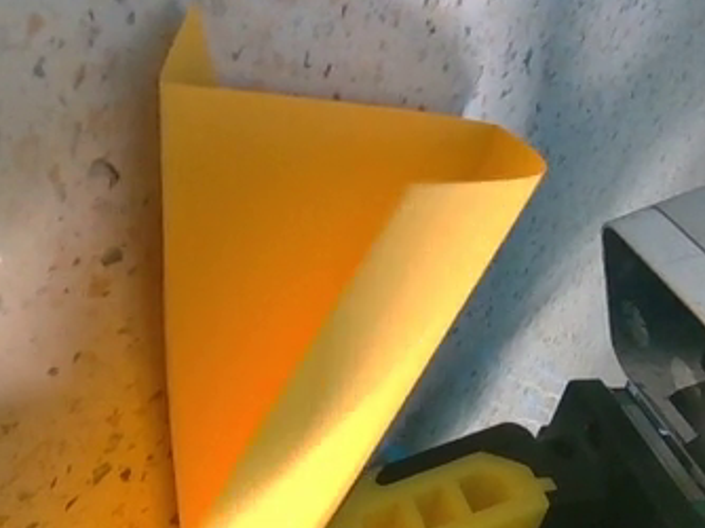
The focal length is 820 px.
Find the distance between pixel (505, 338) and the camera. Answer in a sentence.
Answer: Along the camera's viewing axis, pixel (505, 338) is 25.4 centimeters out.
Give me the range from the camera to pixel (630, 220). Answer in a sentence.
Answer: Relative to the camera, pixel (630, 220) sits at a depth of 16.6 centimeters.
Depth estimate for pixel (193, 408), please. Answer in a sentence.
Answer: Measured from the camera, pixel (193, 408) is 10.6 centimeters away.
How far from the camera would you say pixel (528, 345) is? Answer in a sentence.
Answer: Pixel (528, 345) is at a depth of 28.6 centimeters.
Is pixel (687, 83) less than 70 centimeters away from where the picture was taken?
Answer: Yes.
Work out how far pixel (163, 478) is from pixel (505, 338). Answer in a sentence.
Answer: The Euclidean distance from pixel (163, 478) to pixel (505, 338) measures 15.6 centimeters.
